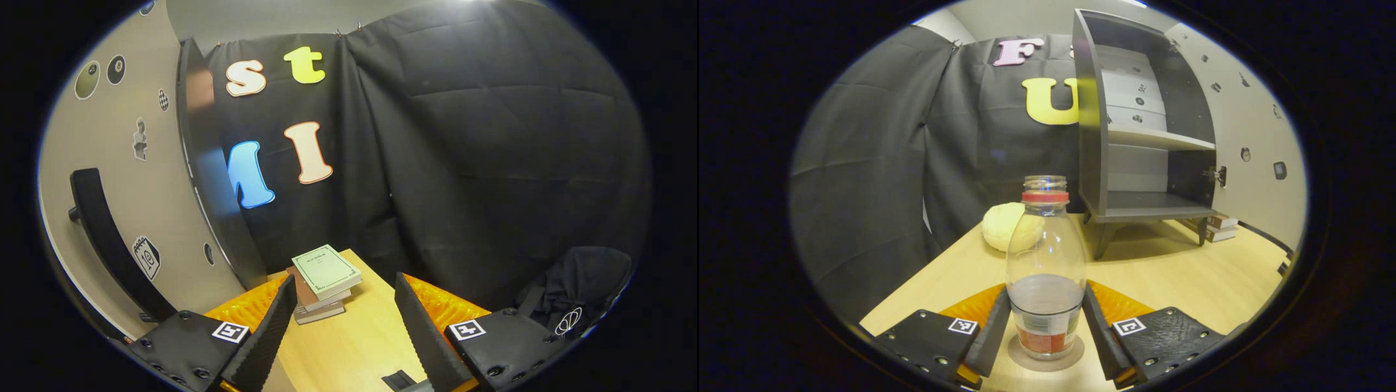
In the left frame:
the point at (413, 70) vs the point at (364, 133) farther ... the point at (364, 133)
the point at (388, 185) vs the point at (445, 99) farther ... the point at (388, 185)
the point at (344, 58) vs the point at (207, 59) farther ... the point at (344, 58)
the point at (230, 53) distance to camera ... 63.9 cm
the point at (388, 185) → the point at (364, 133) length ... 28.7 cm
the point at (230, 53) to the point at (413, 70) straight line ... 85.5 cm
